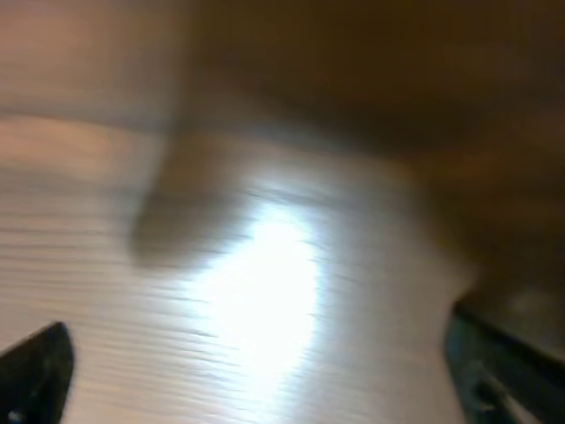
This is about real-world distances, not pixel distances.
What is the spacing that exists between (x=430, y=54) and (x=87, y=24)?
0.236ft

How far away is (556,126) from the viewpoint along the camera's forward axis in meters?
0.076

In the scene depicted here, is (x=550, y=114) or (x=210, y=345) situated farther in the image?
(x=210, y=345)

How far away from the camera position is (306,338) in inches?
4.23

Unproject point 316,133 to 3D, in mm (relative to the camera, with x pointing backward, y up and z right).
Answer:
(-83, 17, 7)

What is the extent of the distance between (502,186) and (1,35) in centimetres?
11.8

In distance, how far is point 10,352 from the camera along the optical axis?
0.070 meters

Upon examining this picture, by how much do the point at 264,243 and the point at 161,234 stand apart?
0.092ft

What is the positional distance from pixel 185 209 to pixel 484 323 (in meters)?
0.075

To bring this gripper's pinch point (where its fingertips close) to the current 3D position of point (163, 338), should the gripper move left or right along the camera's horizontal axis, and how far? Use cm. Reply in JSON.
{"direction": "left", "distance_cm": 2.9}

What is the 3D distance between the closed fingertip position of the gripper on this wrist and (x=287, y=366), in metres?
0.024

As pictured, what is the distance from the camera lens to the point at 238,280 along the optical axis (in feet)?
0.338

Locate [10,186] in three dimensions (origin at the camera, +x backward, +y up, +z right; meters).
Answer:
(-0.103, 0.007, -0.078)

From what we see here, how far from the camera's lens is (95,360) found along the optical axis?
128 mm

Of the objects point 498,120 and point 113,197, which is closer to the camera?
point 498,120

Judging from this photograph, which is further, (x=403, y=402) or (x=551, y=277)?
(x=403, y=402)

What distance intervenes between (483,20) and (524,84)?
0.014 m

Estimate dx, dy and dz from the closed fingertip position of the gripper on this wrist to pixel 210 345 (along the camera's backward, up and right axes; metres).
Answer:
(-0.020, -0.006, -0.014)

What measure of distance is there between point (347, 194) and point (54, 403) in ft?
0.272

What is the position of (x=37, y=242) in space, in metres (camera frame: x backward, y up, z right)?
(-0.110, -0.009, -0.075)

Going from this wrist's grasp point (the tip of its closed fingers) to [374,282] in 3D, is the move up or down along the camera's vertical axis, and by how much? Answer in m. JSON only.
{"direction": "up", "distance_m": 0.017}

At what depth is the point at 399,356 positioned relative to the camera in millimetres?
104

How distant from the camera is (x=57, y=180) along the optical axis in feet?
0.326

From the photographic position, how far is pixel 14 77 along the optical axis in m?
0.088

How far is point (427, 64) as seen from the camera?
7.4cm
